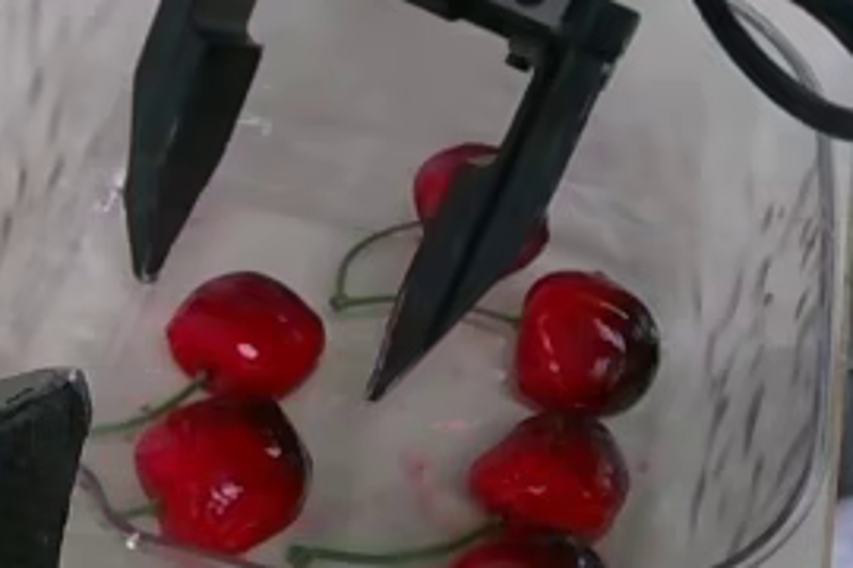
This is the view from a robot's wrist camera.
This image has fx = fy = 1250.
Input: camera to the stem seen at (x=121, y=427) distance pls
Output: 25.5 centimeters
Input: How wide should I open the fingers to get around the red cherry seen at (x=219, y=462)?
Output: 3.0 centimeters
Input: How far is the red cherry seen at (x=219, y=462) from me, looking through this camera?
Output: 23.0 centimeters
